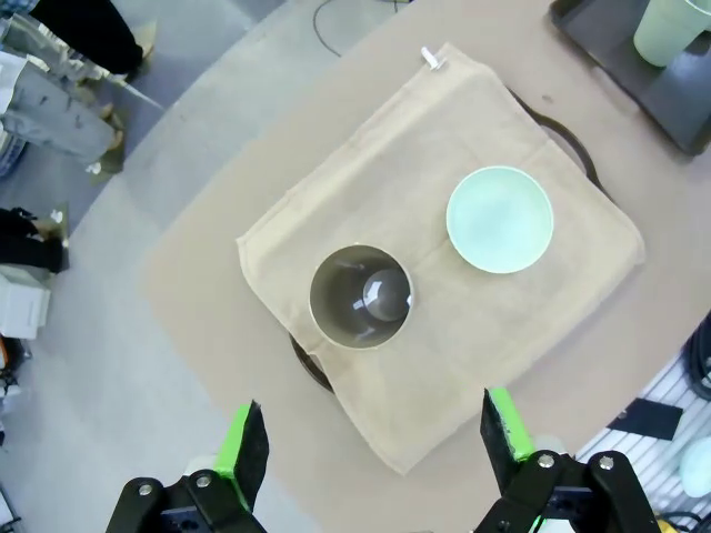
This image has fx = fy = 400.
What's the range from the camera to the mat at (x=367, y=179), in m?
Roughly 0.475m.
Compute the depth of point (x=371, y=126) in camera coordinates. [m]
It's about 0.491m away.
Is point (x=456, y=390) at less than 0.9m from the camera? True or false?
True.
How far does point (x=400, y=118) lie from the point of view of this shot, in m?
Close to 0.482m.
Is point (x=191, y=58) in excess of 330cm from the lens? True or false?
False.
